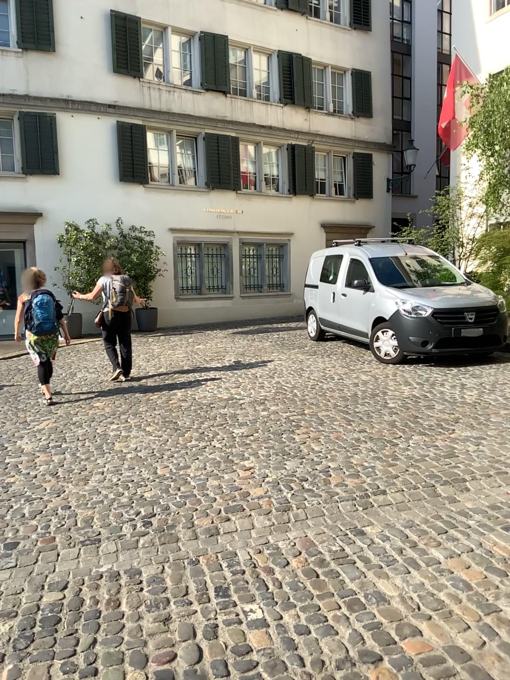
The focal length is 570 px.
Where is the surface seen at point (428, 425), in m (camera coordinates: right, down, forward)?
(1.49, 0.76, 4.93)

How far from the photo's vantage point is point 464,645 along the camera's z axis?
2.14 meters

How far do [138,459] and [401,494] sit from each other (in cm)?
206

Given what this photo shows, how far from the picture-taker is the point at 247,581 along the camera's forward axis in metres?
2.68

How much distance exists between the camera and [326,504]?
3.49 meters

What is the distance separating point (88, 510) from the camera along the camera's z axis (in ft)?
11.9

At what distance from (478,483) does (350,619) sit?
68.9 inches

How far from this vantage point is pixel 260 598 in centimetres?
254

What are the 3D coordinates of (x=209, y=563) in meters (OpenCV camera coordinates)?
(-0.24, 1.14, 2.88)

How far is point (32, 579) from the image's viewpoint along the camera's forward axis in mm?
2826

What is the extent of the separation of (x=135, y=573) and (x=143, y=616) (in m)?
0.39

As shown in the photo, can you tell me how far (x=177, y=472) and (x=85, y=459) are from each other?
910 mm

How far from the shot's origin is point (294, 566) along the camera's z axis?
2791 millimetres

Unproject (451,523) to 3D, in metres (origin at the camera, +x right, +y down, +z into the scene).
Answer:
(1.09, 1.03, 3.16)

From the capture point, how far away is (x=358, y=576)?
2.66 meters

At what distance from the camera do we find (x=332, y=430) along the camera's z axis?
16.1 ft
